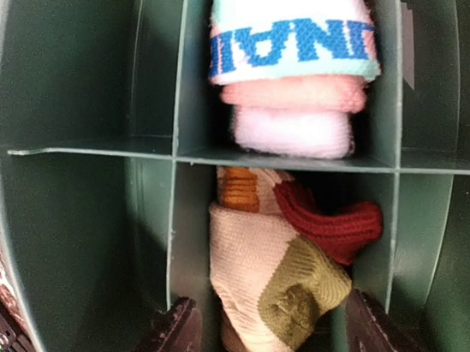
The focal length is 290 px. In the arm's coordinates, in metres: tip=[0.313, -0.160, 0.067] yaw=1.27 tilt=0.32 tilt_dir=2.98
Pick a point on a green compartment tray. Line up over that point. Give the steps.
Green compartment tray: at (96, 31)
Where the gripper would land: (274, 299)
Offset right in the image ≈ -0.081 m
Offset up in the image ≈ 0.110 m
Image right, in the arm's axes = (cos(yaw), sin(yaw)) = (cos(1.27), sin(1.27)) = (0.296, 0.955)
Image up, in the arm's axes = (-sin(yaw), cos(yaw)) = (-0.955, 0.296)
Move = offset right × image right + offset up × image up = -0.081 × (0.296, 0.955) + 0.110 × (-0.955, 0.296) = (-0.129, -0.045) m
New position = tip + move = (0.313, -0.160) + (-0.129, -0.045) = (0.184, -0.205) m
Distance to move = √((-0.129)² + (-0.045)²) = 0.137 m
Lined up to begin with (within 0.02 m)? 0.137 ≥ 0.02, so no
